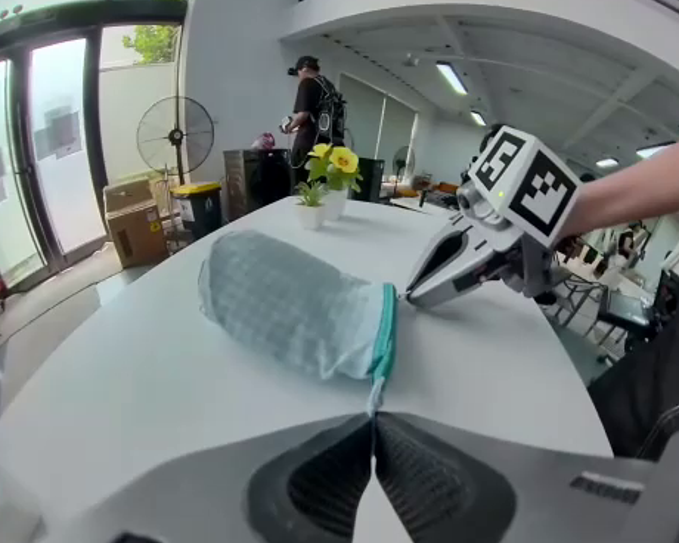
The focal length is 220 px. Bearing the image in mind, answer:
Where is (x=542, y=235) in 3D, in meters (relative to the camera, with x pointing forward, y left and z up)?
(0.136, -0.160, 0.035)

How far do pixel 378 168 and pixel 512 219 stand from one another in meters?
4.341

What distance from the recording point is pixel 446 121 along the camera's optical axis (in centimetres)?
453.3

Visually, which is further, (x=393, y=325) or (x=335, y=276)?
(x=335, y=276)

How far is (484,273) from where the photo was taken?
0.603ft

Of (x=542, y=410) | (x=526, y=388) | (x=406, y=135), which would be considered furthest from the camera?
(x=406, y=135)

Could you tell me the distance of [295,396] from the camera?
14.9 centimetres

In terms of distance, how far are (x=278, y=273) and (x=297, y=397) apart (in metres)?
0.099

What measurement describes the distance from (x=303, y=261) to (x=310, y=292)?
0.118ft

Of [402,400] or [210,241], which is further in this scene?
[210,241]

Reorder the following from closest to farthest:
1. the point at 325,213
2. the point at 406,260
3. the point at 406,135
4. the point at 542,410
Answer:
1. the point at 542,410
2. the point at 406,260
3. the point at 325,213
4. the point at 406,135

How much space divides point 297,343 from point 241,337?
46 millimetres

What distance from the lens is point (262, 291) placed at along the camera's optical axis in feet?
0.558

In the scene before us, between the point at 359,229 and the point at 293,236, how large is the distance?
5.49 inches

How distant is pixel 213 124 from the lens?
217.1 centimetres

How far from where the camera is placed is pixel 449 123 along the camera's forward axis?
4.515m

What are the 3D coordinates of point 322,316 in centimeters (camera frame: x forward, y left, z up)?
(18.5, 1.5, -3.8)

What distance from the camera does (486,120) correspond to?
4.014 metres

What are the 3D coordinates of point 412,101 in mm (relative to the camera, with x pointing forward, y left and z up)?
(4393, -1533, 3987)

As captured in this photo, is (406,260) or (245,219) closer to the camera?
(406,260)

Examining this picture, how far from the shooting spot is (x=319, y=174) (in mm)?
439

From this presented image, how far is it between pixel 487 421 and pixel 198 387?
231 millimetres

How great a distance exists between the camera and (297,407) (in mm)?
140
